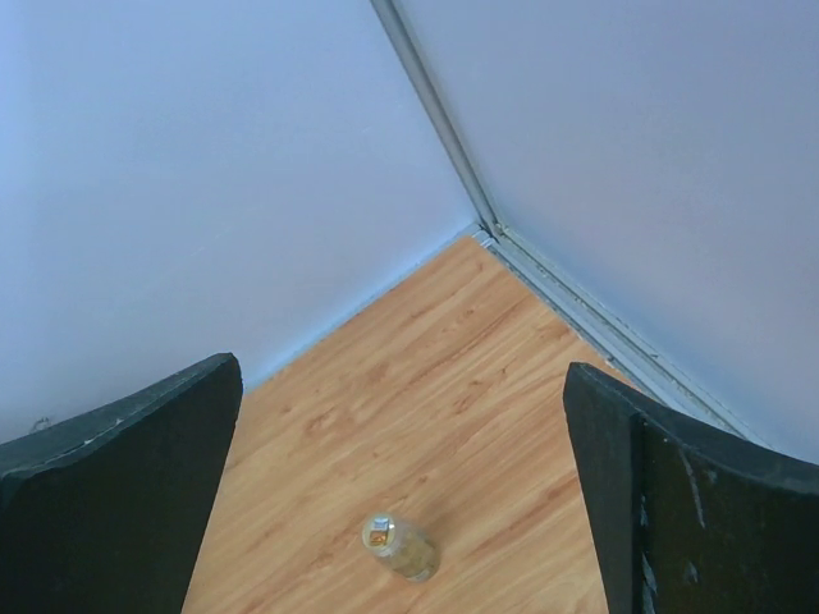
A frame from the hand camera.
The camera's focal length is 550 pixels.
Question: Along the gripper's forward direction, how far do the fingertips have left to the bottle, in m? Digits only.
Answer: 0.080

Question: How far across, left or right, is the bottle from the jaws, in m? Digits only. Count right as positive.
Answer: -0.017

